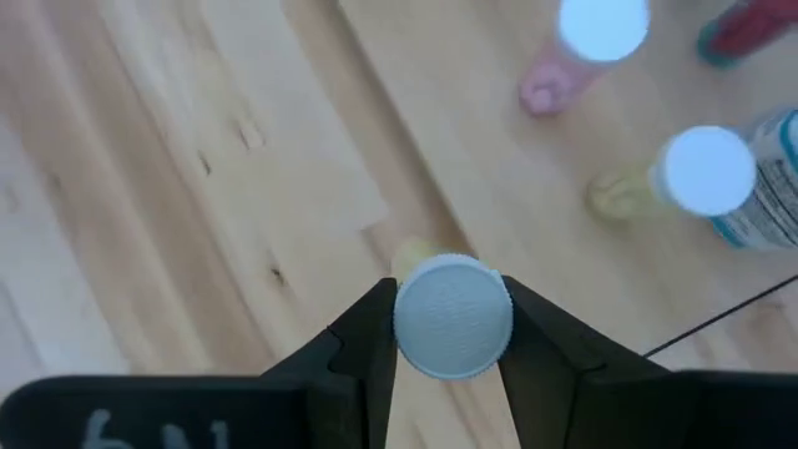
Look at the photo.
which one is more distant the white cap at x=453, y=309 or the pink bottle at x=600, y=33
The pink bottle.
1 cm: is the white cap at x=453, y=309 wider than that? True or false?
True.
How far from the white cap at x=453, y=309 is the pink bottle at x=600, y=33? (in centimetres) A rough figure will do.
10 cm.
